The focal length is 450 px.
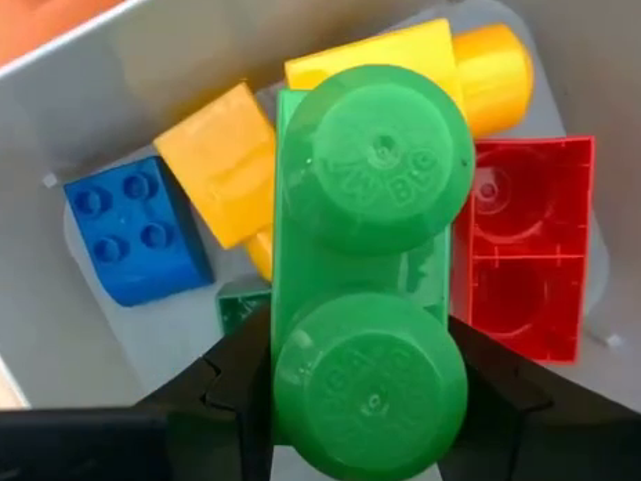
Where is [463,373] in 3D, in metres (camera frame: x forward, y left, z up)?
(0.064, -0.020, -0.019)

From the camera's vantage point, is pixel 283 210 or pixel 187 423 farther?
pixel 283 210

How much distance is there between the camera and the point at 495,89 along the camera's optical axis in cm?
10.7

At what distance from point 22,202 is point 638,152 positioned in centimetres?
18.3

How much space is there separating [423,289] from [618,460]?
0.036m

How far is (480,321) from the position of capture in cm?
13.4

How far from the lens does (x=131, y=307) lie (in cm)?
16.5

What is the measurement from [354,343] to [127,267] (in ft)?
0.343

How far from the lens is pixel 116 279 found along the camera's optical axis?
142 millimetres

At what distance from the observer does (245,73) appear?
5.08 inches

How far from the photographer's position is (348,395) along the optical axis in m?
0.060

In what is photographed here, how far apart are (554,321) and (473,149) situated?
0.089 meters

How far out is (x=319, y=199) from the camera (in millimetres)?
61

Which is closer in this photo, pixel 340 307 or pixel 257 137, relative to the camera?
pixel 340 307

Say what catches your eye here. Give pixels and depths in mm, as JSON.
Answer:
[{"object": "red brick", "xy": [531, 241], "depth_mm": 132}, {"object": "green two-stud brick", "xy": [370, 268], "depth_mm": 75}, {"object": "blue brick", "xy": [130, 230], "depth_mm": 138}]

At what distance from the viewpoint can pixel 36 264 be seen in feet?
0.473

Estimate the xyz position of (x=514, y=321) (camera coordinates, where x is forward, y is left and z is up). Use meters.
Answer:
(0.134, -0.057, -0.024)

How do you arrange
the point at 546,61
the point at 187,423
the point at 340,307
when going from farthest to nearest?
the point at 546,61
the point at 340,307
the point at 187,423
